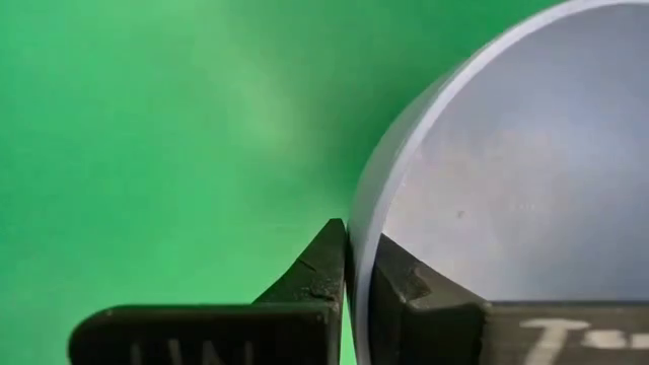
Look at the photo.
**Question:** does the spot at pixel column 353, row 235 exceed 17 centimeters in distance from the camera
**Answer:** no

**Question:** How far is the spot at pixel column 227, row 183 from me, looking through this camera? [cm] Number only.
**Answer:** 21.2

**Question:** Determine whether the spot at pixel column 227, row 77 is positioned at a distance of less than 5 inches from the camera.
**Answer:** no

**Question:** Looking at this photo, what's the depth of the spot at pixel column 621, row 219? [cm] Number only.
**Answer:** 13.1

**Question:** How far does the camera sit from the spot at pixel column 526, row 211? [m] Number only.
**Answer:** 0.133

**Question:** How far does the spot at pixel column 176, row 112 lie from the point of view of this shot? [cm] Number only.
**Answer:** 21.3

